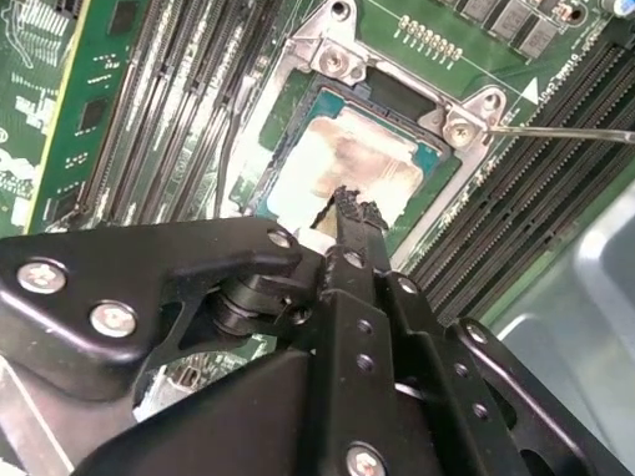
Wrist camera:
Prompt: How far into the scene is the small flat square cpu at pixel (342,151), counting from the camera (cm)? Number only.
Response: 16.1

Prompt: Is the spot at (378,386) less than 3 centimetres away from where the picture was taken? Answer yes or no.
Response: No

Prompt: Please verify whether the lens is less than 9 centimetres from the spot at (631,181). Answer yes or no.
Response: No

Prompt: Can you tell me whether the spot at (571,52) or the spot at (450,431) is closer to the camera?
Response: spot at (450,431)

Prompt: Given 20 centimetres, is the spot at (76,242) nearer the camera than that? Answer yes or no.
Response: Yes

Prompt: How far is the spot at (347,268) from me, looking through this camera (cm)? Number only.
Response: 12.0

